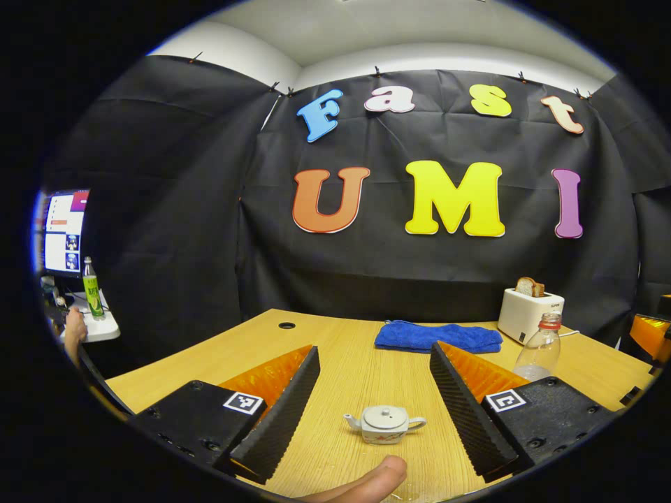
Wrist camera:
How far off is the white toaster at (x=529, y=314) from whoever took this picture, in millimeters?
392 millimeters.
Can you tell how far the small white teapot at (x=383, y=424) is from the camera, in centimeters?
17.8 centimeters.
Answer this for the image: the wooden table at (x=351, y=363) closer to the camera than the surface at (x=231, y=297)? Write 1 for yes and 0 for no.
1
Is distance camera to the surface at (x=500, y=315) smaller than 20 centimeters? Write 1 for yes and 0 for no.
0
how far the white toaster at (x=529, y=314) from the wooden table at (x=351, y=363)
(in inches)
18.8 inches.
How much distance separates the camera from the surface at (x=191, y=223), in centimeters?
73.3 centimeters.
